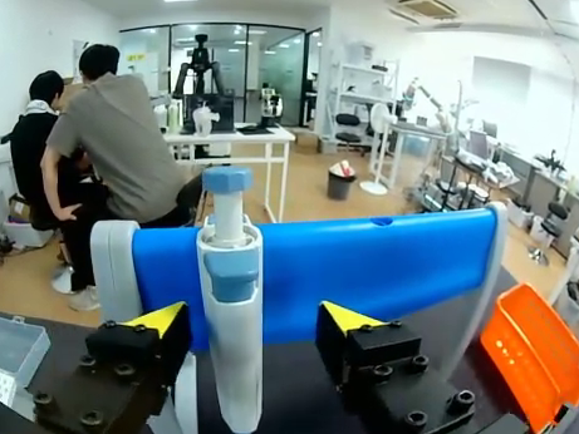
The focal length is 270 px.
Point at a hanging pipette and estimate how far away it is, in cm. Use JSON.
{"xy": [229, 306], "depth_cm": 9.2}
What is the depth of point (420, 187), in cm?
257.6
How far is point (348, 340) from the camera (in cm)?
7.8
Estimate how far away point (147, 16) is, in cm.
410.9
